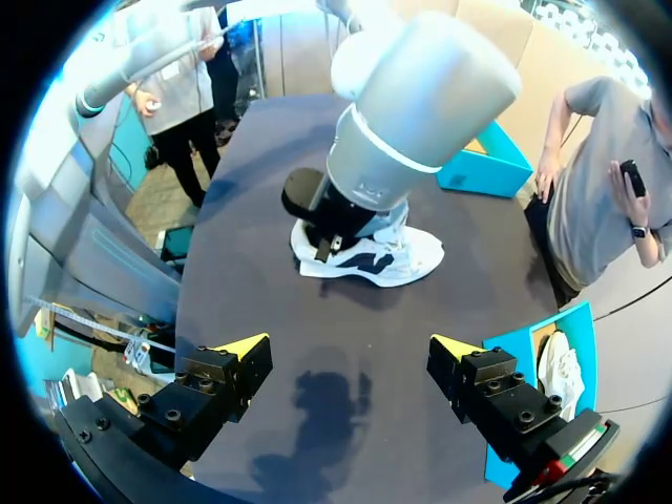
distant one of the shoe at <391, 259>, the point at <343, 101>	The point at <343, 101>
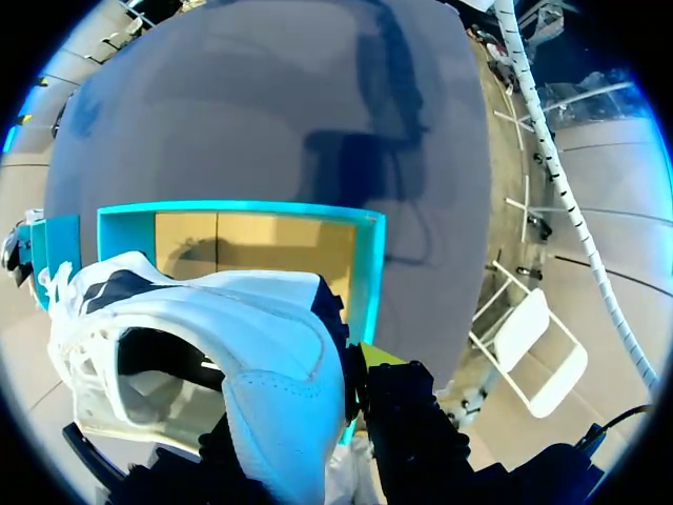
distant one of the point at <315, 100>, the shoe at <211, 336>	The point at <315, 100>
